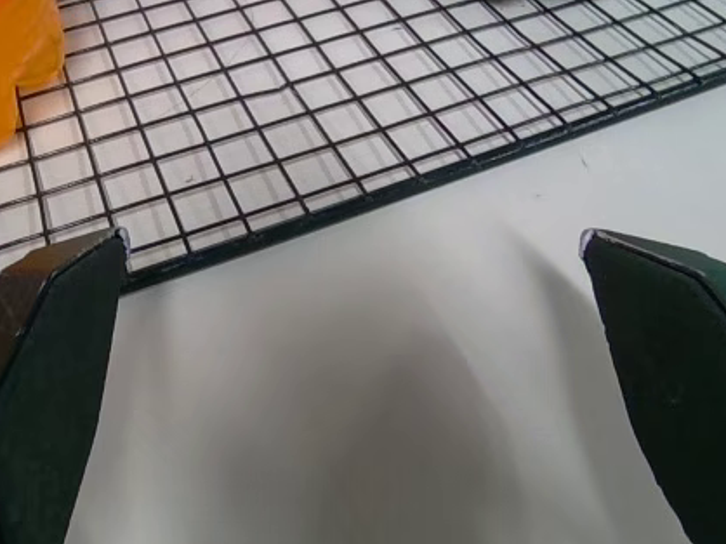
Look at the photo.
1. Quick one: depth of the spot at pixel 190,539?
105 mm.
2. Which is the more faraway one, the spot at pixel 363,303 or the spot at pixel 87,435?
The spot at pixel 363,303.
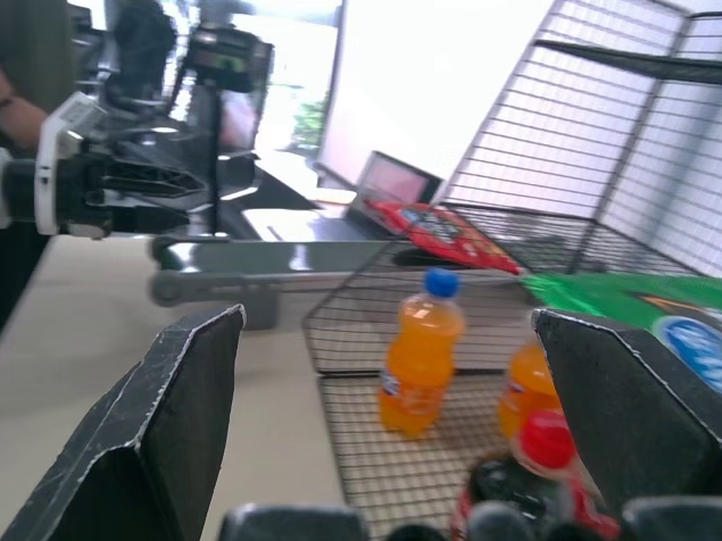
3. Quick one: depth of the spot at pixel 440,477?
382 mm.
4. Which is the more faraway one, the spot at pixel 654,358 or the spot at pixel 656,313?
The spot at pixel 656,313.
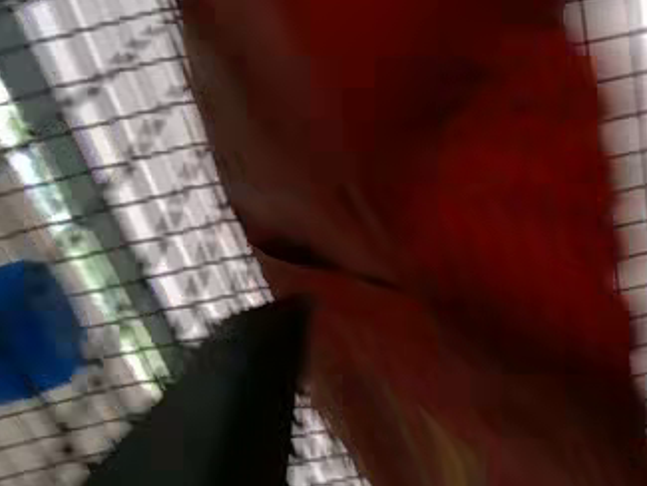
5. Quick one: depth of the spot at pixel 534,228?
79 mm.
